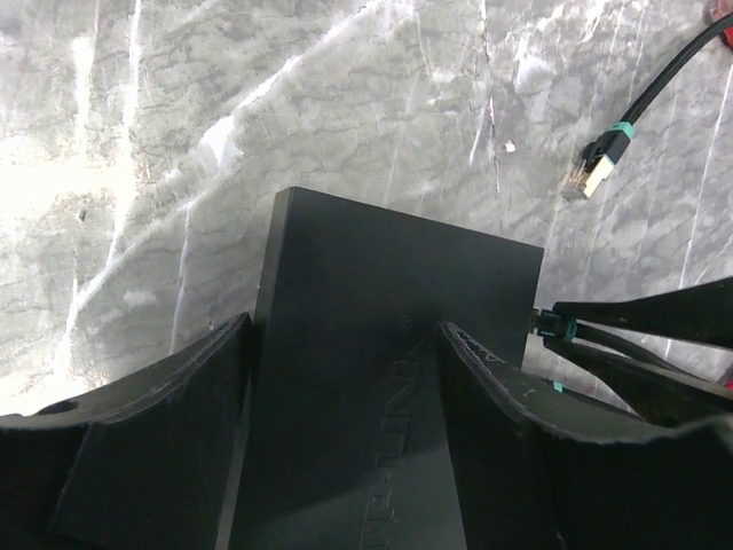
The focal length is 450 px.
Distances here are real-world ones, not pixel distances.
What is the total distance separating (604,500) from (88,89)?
15.7 cm

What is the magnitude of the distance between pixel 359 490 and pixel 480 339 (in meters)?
0.07

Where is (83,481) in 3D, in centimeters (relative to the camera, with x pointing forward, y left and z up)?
(6.1, 3.9, -2.8)

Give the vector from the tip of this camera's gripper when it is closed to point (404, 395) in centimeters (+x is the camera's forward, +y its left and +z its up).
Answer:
(0.3, -1.9, -2.2)

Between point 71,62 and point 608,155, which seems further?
point 608,155

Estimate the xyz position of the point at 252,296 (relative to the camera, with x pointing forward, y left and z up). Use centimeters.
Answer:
(15.5, 3.9, -0.6)

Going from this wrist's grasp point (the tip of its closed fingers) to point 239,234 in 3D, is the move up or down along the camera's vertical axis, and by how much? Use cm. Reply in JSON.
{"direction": "up", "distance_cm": 3.2}

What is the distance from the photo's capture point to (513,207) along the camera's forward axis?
0.20 metres

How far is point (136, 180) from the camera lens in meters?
0.14

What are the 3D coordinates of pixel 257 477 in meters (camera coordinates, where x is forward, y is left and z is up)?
(0.133, 0.032, -0.059)

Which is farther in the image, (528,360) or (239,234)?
(528,360)

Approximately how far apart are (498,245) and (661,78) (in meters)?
0.15

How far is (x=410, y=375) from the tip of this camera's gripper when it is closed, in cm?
2.6

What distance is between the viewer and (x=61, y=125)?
12.8cm

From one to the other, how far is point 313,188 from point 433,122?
57 millimetres

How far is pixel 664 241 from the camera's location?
0.24m

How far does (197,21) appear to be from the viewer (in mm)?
140

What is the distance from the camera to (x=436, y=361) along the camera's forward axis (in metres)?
0.15

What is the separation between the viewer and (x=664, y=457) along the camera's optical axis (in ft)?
0.14

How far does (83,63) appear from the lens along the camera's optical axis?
0.13 meters

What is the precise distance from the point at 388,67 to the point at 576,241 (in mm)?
122

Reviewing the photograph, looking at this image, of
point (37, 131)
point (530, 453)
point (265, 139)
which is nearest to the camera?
point (530, 453)

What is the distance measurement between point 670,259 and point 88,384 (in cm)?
28.1

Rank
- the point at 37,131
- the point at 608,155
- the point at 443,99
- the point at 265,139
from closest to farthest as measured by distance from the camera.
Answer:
the point at 37,131
the point at 265,139
the point at 443,99
the point at 608,155

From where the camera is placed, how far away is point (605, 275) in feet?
0.74

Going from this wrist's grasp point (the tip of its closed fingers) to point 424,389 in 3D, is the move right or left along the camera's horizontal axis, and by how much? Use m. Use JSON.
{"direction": "right", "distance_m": 0.026}

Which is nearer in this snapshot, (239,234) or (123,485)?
(123,485)
